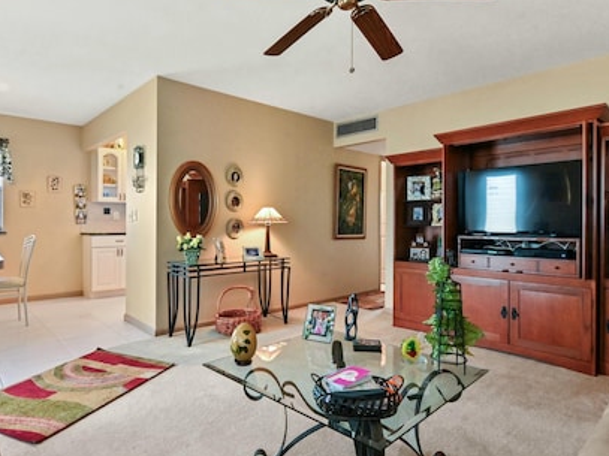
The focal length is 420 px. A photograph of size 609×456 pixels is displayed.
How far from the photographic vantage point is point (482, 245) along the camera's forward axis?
4.18 metres

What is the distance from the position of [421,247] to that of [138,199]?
3.09 m

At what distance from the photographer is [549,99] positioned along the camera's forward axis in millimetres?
4083

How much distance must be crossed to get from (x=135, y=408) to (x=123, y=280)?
13.2 feet

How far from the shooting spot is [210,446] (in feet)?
6.78

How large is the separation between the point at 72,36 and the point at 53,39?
18 cm

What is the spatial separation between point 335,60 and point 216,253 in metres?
2.27

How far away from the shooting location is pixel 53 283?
18.5ft

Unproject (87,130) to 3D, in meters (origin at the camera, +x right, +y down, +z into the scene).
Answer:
(-3.18, -1.42, 5.75)

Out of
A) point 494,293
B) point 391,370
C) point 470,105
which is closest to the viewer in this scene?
point 391,370

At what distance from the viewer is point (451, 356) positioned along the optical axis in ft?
7.89

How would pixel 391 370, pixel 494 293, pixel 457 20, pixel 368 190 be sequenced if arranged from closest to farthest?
1. pixel 391 370
2. pixel 457 20
3. pixel 494 293
4. pixel 368 190

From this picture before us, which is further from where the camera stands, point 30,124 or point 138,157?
point 30,124

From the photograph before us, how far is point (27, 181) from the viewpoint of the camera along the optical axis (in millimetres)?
5340

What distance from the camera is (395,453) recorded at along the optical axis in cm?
210

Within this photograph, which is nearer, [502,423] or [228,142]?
[502,423]

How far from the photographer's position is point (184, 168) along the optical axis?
4166mm

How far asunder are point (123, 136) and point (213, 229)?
1594 mm

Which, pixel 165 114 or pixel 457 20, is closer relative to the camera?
pixel 457 20

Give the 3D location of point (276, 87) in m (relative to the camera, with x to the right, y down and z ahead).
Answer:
(-0.32, -1.47, 4.34)

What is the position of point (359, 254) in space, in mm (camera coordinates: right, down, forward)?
(801, 410, 6442)

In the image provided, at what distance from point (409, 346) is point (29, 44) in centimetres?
355

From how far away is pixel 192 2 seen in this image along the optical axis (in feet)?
8.56
